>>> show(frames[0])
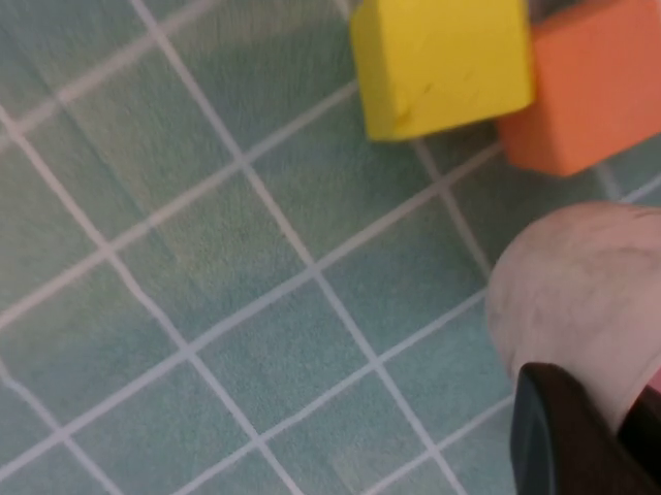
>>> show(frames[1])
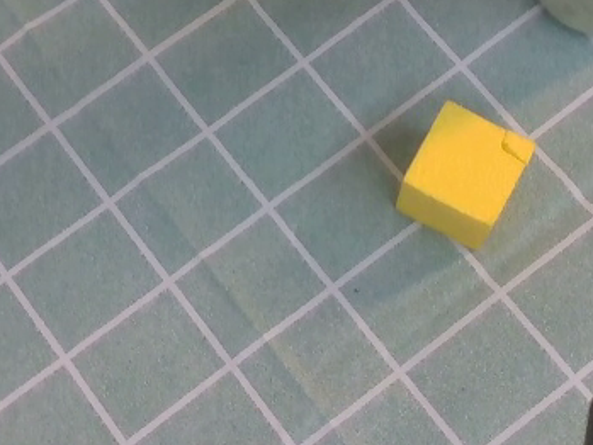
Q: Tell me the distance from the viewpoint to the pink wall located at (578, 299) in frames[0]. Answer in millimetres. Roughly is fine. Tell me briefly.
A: Roughly 135 millimetres.
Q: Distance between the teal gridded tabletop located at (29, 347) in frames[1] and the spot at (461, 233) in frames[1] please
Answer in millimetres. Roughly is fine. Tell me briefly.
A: ~164 millimetres
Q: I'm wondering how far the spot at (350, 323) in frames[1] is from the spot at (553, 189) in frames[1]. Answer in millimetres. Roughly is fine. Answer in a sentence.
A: I get 92 millimetres.
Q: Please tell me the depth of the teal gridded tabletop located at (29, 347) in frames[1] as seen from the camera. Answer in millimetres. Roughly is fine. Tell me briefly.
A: Depth: 382 millimetres.
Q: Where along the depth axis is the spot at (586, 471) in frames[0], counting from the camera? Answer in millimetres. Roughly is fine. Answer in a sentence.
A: It's 80 millimetres away.
